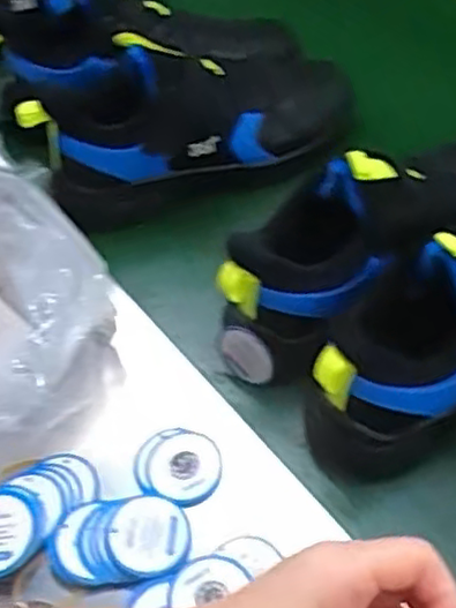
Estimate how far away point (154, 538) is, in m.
0.45
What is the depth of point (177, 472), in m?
0.49
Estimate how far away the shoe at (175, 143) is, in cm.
67.3
